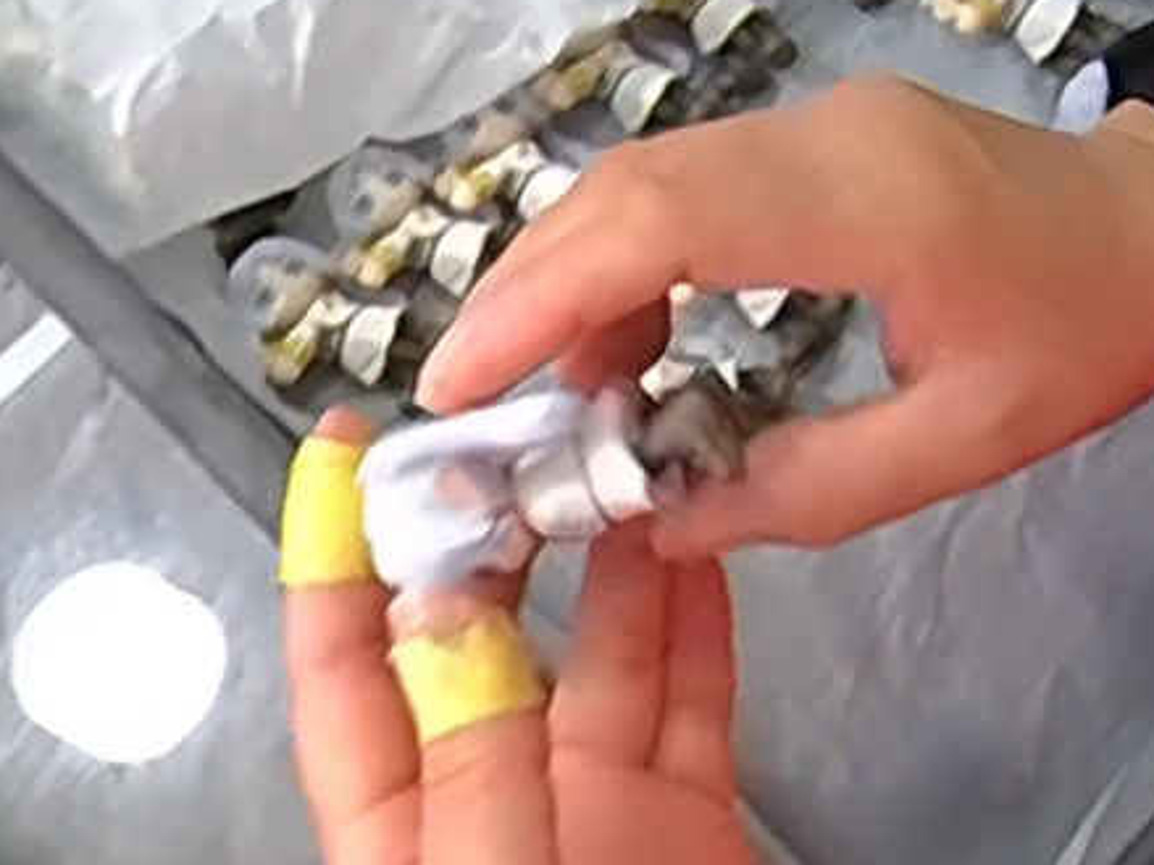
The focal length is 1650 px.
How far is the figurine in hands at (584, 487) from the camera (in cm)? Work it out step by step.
Endpoints: (363, 537), (761, 423)
Real span ≈ 6.5 cm
Apparent span = √((761 - 363)² + (537 - 423)²) = 414 px
Distance from the camera = focal length × real span / apparent span = 1650 × 6.5 / 414 = 25.9 cm
